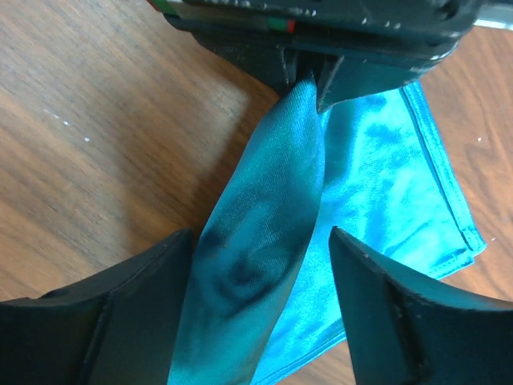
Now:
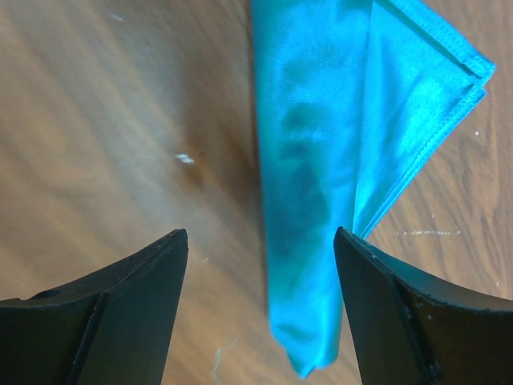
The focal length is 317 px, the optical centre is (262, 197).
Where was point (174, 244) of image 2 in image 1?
on the gripper
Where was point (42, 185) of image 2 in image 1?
hidden
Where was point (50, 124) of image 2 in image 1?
[39, 268]
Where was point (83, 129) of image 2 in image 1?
[77, 262]
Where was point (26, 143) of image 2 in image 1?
[17, 297]
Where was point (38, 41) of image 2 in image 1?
[6, 187]
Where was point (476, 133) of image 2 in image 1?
[479, 139]
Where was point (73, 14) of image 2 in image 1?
[39, 149]
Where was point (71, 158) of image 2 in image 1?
hidden
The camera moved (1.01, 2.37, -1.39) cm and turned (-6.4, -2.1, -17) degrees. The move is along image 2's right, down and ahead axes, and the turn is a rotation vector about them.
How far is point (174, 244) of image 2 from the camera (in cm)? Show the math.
In image 1: it moves with the camera, so can't triangulate
Depth ≈ 12.8 cm
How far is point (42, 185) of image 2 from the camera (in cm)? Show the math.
In image 1: hidden, so can't triangulate
Depth ≈ 17.5 cm
